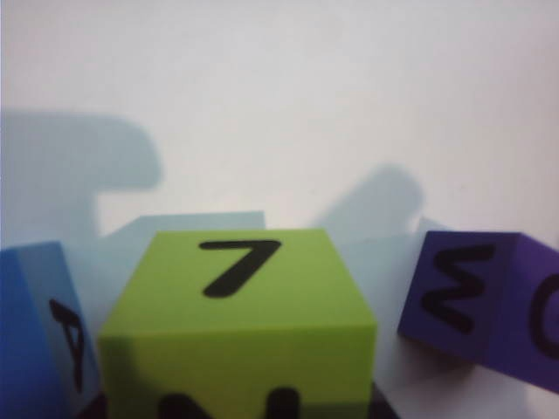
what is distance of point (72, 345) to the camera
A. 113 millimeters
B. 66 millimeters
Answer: A
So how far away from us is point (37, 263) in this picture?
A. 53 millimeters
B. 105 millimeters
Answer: B
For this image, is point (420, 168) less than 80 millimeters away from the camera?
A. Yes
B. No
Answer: B
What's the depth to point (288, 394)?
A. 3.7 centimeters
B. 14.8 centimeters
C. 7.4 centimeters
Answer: C
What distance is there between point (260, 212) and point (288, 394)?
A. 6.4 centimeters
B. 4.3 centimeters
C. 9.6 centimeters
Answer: C
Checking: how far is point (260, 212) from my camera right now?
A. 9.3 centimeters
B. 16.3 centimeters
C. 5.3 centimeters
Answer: B
